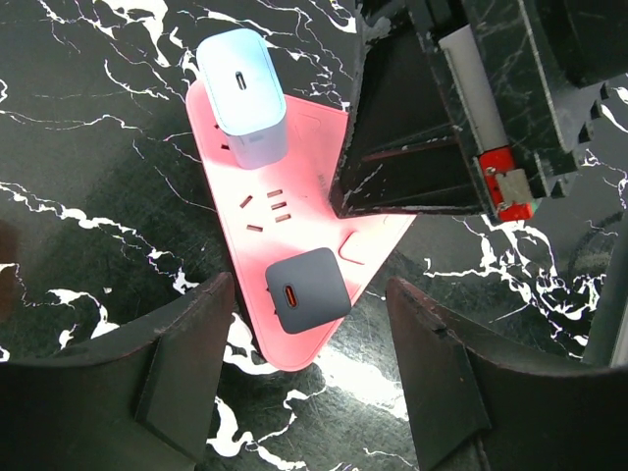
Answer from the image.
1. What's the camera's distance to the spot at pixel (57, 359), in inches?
2.5 inches
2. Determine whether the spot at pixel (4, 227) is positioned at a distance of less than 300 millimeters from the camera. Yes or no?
Yes
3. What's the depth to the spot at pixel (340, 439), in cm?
20.1 centimeters
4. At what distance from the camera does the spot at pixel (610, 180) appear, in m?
0.281 meters
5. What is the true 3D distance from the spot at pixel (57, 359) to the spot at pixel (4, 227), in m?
0.165 meters
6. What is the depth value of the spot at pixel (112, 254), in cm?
19.4 centimeters
